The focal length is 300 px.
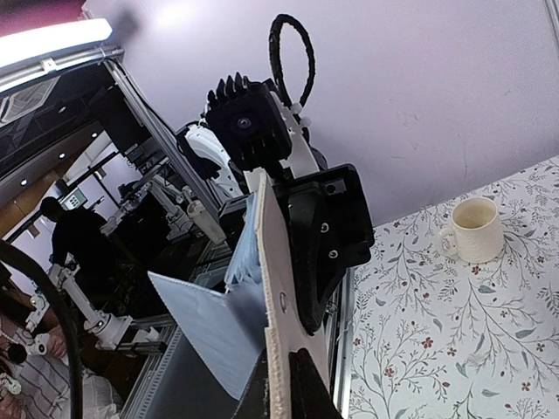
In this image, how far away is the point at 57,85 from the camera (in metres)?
3.310

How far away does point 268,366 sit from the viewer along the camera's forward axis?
73 millimetres

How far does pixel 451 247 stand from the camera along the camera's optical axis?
521mm

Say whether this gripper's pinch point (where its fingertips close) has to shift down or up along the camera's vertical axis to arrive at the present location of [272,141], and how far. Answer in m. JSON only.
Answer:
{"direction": "up", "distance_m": 0.089}

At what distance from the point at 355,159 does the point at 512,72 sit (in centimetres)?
45.4

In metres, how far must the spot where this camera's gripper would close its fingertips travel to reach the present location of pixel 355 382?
0.413

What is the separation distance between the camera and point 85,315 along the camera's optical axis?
87.0 centimetres

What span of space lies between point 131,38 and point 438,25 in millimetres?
735

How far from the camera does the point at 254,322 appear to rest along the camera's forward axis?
3.62 inches

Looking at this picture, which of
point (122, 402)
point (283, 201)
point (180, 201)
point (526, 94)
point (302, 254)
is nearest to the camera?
point (302, 254)

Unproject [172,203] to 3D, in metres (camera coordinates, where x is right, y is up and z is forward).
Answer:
(-0.529, 0.020, 1.396)

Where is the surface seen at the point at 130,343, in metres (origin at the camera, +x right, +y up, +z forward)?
(-0.500, -0.452, 0.836)

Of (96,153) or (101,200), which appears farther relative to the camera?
(96,153)

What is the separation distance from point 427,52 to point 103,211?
151.43 inches

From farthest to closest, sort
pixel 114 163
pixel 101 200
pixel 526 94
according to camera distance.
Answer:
pixel 114 163, pixel 101 200, pixel 526 94

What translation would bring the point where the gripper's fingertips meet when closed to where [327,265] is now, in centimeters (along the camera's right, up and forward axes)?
(2.9, 1.5, 9.4)

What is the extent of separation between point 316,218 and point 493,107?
0.661 m

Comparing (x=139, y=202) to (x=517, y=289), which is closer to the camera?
(x=517, y=289)

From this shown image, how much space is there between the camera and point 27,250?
94.18 inches

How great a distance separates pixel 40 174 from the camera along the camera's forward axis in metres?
3.426

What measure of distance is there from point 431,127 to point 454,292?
37.9 cm

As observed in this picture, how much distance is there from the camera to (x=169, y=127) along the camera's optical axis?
74.2 centimetres

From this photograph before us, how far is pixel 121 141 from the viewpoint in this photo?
85.5 cm

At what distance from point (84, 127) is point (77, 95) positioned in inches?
22.30

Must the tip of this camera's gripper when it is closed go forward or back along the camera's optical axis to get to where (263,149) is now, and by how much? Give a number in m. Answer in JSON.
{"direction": "forward", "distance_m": 0.073}

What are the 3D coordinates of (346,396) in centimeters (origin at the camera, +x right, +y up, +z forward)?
(10.5, -30.1, 40.1)

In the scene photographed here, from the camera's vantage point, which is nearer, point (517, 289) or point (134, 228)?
point (517, 289)
